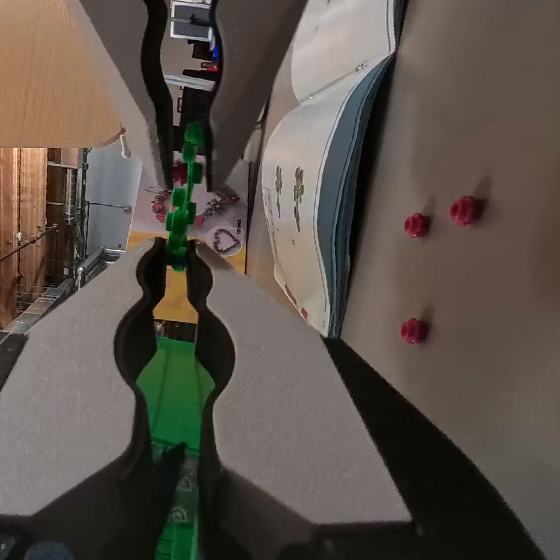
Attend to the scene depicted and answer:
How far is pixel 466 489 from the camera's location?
0.246 ft

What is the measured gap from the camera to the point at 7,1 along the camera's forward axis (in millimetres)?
557

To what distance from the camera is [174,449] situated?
0.928ft

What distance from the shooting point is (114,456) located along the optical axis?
0.067 metres

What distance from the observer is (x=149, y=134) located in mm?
132

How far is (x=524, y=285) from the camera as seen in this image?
11.6 cm

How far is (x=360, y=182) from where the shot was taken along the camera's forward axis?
0.731 feet

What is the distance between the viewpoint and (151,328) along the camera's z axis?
0.329ft

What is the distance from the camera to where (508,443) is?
0.113 metres
